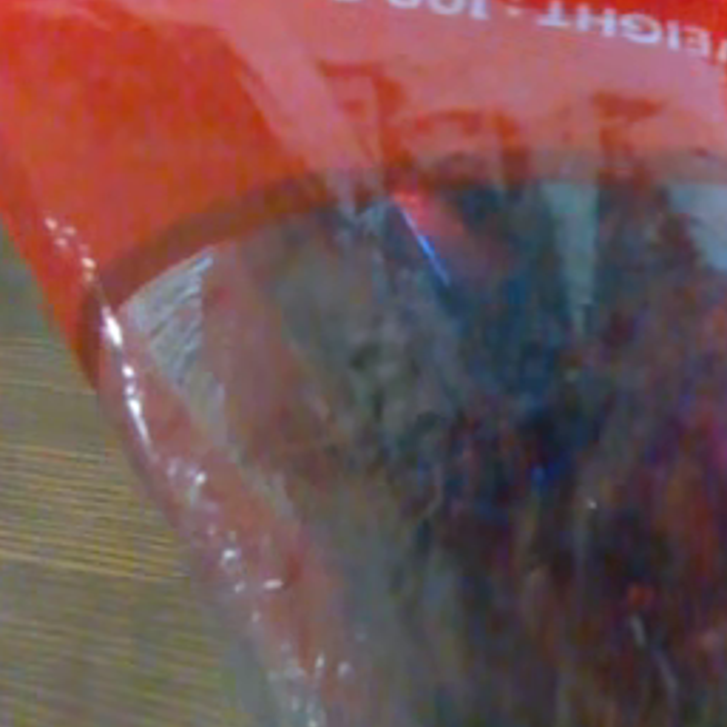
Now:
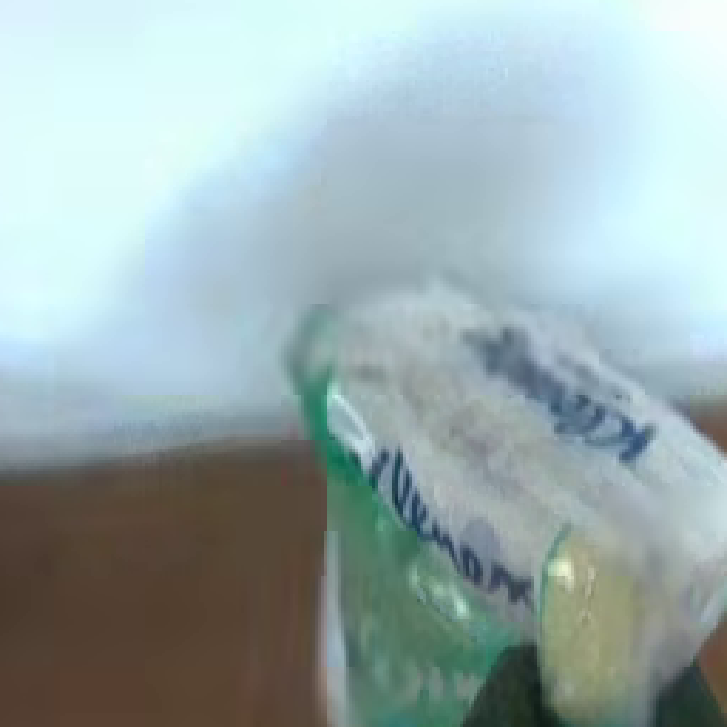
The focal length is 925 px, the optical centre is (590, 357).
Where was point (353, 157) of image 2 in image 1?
out of view
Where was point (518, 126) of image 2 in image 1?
out of view
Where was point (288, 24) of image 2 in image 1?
out of view
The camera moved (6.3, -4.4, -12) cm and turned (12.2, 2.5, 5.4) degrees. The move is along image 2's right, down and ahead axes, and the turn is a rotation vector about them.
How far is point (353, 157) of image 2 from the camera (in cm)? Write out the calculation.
Match in image 1: out of view, so can't triangulate
Depth: about 29.2 cm
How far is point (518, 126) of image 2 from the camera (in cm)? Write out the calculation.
Match in image 1: out of view, so can't triangulate
Depth: about 27.8 cm
